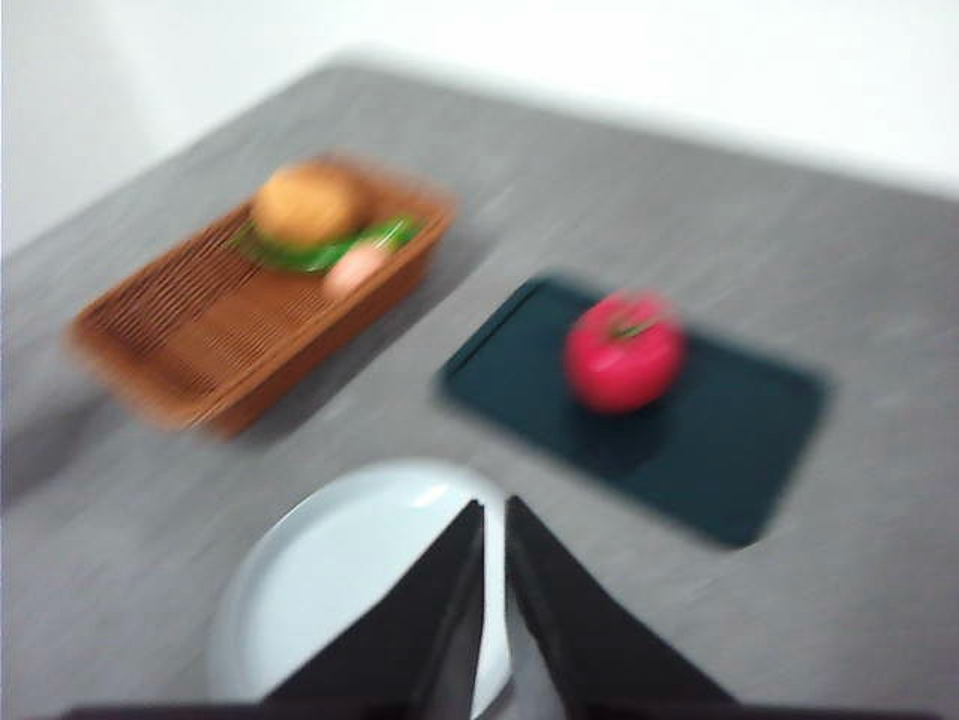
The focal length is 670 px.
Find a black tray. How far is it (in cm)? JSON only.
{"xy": [749, 452], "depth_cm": 46.7}
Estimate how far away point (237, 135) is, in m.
0.877
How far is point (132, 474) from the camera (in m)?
0.517
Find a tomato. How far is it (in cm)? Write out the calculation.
Location: (625, 353)
Edges: (592, 306), (652, 399)
Apparent size = sqrt((652 - 592)^2 + (399 - 306)^2) = 111 px
Physical size ≈ 8.0 cm
Distance from the camera = focal length * physical size / apparent size = 670 * 8.0 / 111 = 48.3 cm
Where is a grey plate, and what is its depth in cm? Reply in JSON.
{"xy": [331, 576], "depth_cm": 43.7}
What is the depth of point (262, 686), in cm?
39.3
